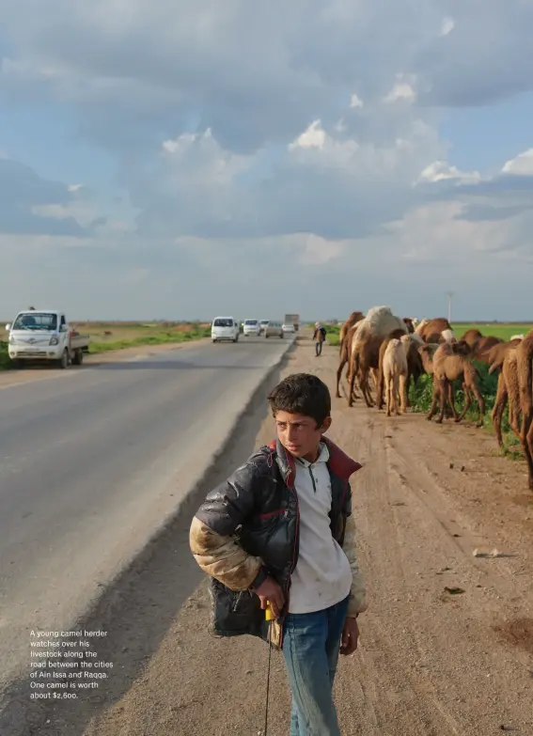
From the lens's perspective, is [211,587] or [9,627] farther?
[9,627]

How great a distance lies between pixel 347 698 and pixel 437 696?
18.9 inches

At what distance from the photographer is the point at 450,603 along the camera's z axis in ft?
17.6

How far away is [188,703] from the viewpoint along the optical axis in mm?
4020

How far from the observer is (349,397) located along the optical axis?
17984mm

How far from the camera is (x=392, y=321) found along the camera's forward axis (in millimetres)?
18297

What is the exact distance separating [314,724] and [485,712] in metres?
1.41

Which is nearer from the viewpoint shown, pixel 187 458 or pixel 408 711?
pixel 408 711

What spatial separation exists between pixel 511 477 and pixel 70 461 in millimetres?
5723

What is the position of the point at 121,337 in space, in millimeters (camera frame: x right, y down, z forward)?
(-13591, -2824, 72125)

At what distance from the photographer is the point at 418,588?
18.6 ft

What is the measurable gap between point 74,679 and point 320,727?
6.17 ft

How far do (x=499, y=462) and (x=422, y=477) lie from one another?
5.00ft

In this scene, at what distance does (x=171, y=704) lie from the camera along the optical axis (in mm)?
4012

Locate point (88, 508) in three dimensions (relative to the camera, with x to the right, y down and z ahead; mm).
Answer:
(-1825, 1439, 7891)

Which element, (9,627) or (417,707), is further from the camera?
(9,627)

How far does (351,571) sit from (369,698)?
1.30m

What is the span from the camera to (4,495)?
8.30 m

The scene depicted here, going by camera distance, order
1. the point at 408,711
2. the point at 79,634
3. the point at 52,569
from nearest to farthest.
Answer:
1. the point at 408,711
2. the point at 79,634
3. the point at 52,569

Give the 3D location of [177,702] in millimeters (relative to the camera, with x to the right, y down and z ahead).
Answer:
(-469, 1756, 4031)

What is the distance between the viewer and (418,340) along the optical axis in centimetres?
1730

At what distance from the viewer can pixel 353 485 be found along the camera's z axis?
29.6ft

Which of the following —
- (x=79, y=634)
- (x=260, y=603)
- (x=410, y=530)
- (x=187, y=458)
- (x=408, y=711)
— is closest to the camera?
(x=260, y=603)
